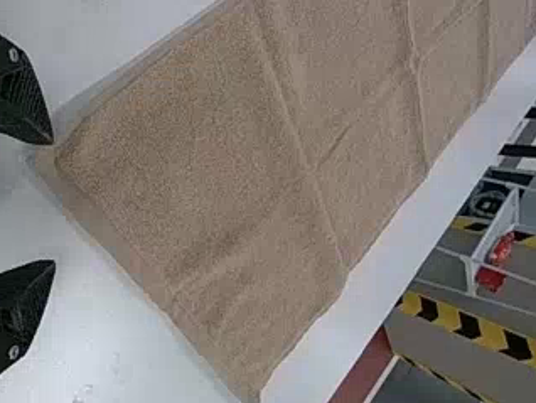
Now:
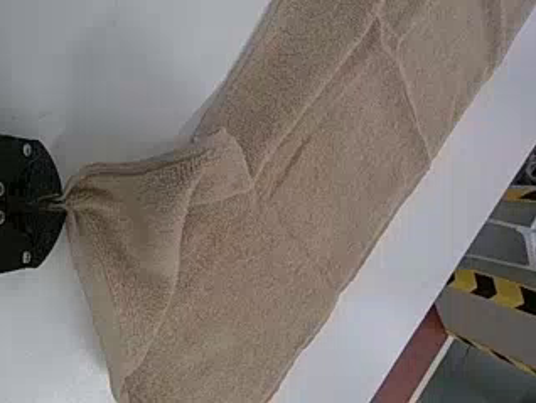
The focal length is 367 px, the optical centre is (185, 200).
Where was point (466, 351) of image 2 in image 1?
[409, 369]
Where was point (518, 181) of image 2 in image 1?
[463, 212]
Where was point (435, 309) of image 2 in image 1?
[384, 329]
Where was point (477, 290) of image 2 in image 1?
[422, 313]
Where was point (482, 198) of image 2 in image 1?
[427, 234]
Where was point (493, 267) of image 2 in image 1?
[437, 291]
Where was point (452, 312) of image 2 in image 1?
[399, 334]
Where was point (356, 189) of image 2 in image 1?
[306, 223]
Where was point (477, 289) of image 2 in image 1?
[422, 312]
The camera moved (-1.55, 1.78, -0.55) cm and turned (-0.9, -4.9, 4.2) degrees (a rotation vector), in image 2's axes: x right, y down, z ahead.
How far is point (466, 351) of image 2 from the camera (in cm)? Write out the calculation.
In image 1: (409, 369)
Lens distortion: small
Corrected for the turn = (409, 369) rotated by (0.9, 4.9, -4.2) degrees = (465, 353)
Parallax in y = 353 - 351 = 2 px, too small to triangulate
Estimated depth ≈ 281.3 cm
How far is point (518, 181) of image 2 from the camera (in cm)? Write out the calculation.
In image 1: (463, 212)
Lens distortion: small
Corrected for the turn = (463, 212) rotated by (0.9, 4.9, -4.2) degrees = (516, 184)
Parallax in y = 184 - 181 = 3 px, too small to triangulate
Estimated depth ≈ 219.1 cm
